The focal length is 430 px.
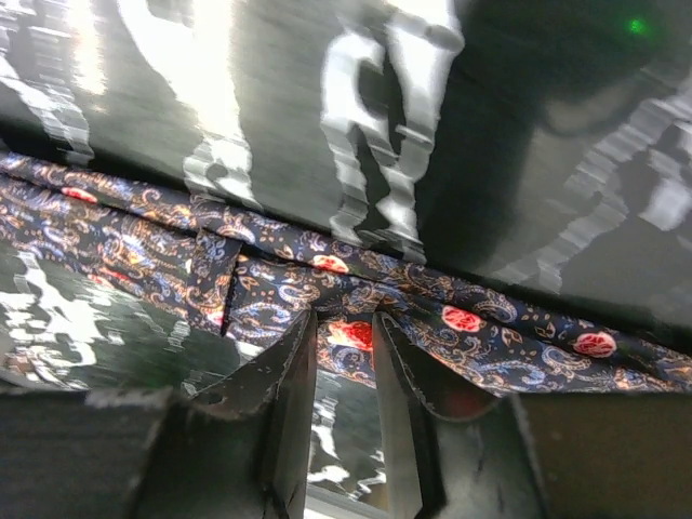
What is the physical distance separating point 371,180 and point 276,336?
71 mm

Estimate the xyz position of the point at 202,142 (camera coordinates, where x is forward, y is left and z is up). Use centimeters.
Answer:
(12.5, 4.4, 3.6)

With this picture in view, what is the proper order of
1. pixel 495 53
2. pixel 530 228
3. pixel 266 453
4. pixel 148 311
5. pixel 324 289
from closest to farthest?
pixel 266 453
pixel 495 53
pixel 530 228
pixel 324 289
pixel 148 311

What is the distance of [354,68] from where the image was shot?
0.331ft

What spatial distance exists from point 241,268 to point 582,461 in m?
0.122

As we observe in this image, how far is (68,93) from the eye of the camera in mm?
125

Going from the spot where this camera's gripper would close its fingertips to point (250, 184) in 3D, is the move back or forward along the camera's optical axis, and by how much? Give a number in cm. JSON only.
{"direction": "back", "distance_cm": 1.9}

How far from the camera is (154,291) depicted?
15.7cm

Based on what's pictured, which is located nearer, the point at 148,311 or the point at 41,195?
the point at 41,195

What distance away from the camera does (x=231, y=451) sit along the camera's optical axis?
0.048 meters

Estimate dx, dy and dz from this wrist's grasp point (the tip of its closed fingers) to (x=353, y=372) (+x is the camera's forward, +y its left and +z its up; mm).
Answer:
(13, -3, -22)

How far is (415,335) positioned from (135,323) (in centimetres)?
13.4

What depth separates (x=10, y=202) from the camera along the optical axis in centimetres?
14.8

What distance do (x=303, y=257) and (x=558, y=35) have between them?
8.8 cm

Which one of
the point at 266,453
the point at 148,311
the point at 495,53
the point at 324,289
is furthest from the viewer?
the point at 148,311

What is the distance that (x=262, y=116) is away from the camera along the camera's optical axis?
0.375ft

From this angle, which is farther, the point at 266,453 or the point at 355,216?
the point at 355,216

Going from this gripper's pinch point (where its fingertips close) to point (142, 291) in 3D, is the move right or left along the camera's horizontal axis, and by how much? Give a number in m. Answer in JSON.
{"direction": "left", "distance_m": 0.077}

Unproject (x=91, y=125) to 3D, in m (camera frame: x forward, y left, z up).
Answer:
(0.131, 0.081, 0.043)

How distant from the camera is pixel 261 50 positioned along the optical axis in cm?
10.4

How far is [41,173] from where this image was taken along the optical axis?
5.53 inches

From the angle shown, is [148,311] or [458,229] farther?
[148,311]

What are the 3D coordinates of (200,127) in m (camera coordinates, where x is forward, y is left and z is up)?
(0.121, 0.043, 0.040)

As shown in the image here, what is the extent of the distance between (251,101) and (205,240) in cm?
4.8

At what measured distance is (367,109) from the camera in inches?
4.19

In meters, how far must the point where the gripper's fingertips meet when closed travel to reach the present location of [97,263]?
0.094
